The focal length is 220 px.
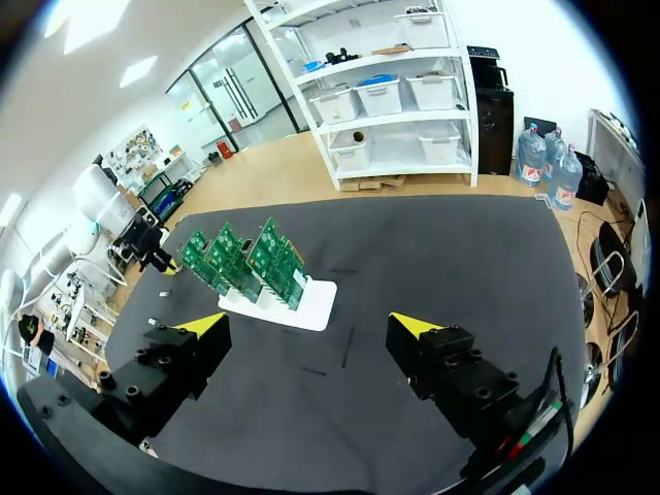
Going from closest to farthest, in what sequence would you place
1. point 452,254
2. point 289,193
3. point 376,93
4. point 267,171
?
1. point 452,254
2. point 376,93
3. point 289,193
4. point 267,171

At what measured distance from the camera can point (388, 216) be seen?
38.3 cm

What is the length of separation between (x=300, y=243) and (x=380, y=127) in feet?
5.811

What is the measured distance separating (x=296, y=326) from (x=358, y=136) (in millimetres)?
1429

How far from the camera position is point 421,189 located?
1436 millimetres

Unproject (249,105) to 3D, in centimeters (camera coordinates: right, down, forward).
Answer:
(-122.0, -246.3, 330.0)

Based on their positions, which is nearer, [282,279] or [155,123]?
[282,279]

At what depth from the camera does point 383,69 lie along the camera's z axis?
1.256m

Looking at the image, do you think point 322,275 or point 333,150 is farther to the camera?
point 333,150

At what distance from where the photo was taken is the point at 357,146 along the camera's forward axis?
141.7 cm

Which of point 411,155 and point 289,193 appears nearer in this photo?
point 411,155

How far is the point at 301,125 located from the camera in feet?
11.087

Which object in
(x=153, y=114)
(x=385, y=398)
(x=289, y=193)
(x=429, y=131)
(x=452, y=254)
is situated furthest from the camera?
(x=153, y=114)

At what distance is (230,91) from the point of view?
3.111 metres

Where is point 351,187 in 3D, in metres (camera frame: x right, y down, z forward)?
(0.288, -0.433, 1.727)

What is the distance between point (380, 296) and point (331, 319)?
0.074 meters

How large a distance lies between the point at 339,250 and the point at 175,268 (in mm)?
466

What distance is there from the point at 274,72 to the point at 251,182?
1.912 m

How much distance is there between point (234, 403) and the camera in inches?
9.33

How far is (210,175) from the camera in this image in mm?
3740

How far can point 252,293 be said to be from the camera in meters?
0.315

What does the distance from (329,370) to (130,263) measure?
388.5 cm

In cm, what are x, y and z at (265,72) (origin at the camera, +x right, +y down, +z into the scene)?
(-82.0, -273.6, 270.8)
